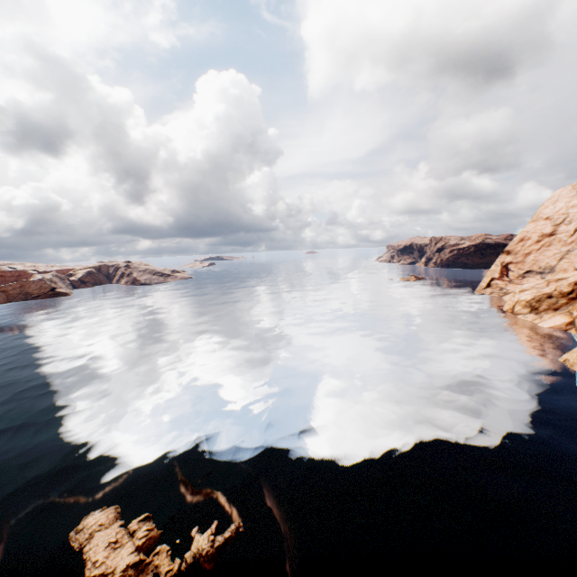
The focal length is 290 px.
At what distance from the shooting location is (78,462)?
2269 cm

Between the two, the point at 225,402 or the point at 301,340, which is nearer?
the point at 225,402

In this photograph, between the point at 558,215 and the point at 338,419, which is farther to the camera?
the point at 558,215

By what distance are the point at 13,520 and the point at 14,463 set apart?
6643mm

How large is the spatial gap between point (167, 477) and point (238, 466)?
16.6ft

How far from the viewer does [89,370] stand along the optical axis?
40094 mm

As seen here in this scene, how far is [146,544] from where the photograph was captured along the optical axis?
15.6 metres

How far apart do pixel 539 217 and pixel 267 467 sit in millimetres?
94185

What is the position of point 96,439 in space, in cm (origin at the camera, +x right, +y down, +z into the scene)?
(-1678, 1322, 2527)

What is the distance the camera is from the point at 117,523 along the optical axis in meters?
17.2

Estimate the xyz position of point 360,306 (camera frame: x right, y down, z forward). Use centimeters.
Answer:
(1720, 444, 6925)

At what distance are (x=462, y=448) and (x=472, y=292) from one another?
69376mm

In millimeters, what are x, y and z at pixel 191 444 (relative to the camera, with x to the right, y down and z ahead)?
(-8062, 13012, 24000)

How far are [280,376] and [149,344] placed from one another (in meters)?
26.7

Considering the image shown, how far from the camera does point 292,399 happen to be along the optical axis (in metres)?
30.2

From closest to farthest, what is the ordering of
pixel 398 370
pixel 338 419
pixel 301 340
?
1. pixel 338 419
2. pixel 398 370
3. pixel 301 340

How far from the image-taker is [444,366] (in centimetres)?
3606

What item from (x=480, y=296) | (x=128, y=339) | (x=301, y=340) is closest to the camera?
(x=301, y=340)

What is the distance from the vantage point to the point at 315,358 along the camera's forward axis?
132 ft

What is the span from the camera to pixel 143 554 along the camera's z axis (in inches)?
602

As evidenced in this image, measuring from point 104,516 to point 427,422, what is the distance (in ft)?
81.4

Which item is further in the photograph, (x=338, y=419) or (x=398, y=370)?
(x=398, y=370)

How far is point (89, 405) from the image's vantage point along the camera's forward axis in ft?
102
